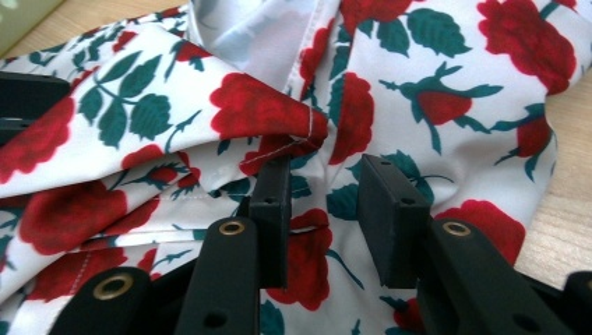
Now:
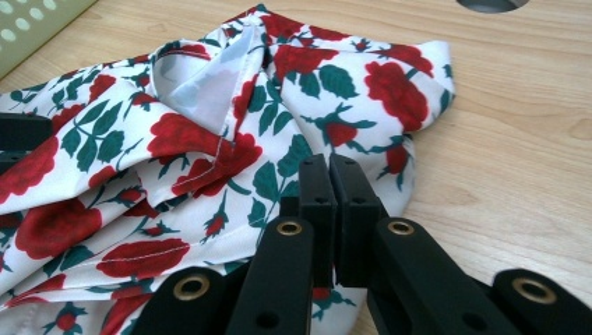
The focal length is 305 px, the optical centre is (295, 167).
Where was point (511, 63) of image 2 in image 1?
out of view
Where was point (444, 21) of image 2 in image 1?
out of view
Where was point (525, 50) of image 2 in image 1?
out of view
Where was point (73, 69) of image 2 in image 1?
[94, 26]
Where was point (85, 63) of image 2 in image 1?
[108, 20]
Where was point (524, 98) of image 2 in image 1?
out of view
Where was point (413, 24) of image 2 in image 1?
out of view
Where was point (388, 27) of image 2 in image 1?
out of view
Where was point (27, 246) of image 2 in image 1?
[33, 237]
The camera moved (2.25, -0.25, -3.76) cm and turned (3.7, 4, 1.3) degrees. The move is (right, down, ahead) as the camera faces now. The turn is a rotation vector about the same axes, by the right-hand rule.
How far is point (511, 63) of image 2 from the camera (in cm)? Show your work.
In image 1: out of view, so can't triangulate
Estimated depth ≈ 17.9 cm
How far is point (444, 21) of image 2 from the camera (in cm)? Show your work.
In image 1: out of view, so can't triangulate
Estimated depth ≈ 20.7 cm
